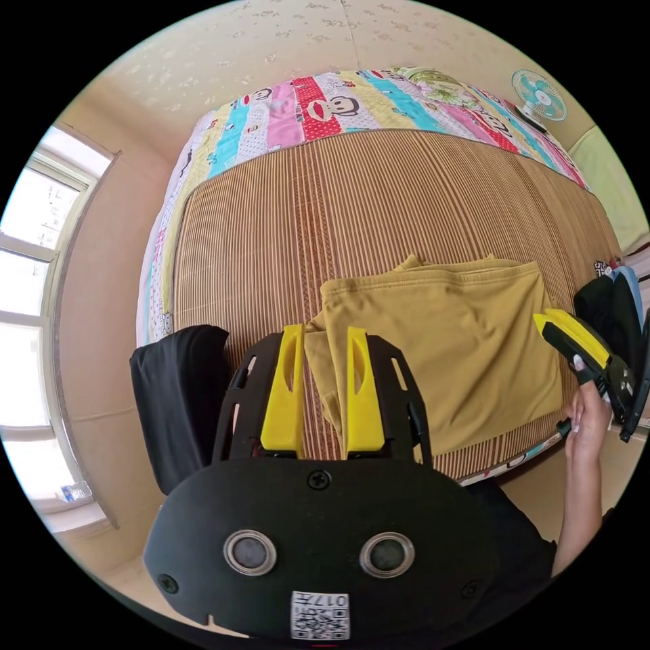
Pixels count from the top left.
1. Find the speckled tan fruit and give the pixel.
no speckled tan fruit in view
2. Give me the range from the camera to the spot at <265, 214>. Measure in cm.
36.0
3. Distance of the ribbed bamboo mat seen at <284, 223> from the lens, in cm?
35.2
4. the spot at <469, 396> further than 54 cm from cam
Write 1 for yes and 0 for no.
0
